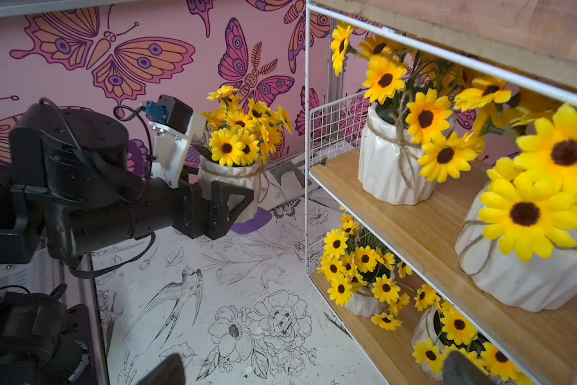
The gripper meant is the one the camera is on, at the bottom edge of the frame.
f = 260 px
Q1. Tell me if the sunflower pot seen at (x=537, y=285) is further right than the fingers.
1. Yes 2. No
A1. 1

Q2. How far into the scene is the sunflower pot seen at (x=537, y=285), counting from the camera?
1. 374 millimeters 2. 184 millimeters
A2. 2

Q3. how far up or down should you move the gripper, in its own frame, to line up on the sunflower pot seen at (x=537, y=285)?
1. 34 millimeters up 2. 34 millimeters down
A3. 2

